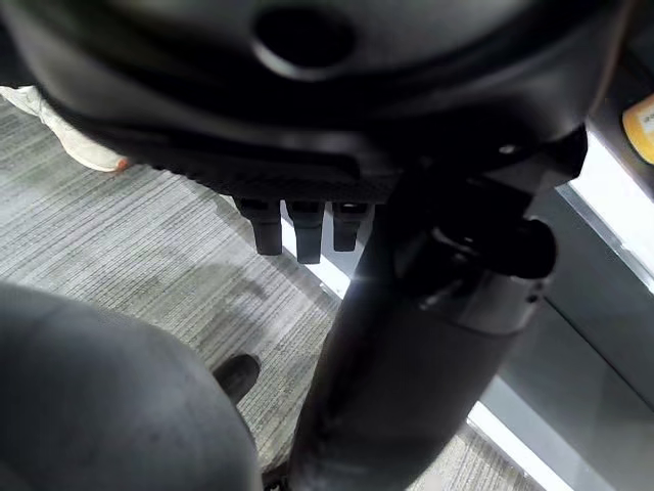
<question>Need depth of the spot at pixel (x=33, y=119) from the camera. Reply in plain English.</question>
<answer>0.648 m or so.</answer>
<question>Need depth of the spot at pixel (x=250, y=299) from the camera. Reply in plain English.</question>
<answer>0.654 m or so.</answer>
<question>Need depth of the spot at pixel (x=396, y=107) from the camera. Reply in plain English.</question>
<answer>0.051 m or so.</answer>
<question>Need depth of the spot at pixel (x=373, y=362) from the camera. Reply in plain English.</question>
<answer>0.069 m or so.</answer>
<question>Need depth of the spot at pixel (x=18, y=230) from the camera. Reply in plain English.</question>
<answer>0.577 m or so.</answer>
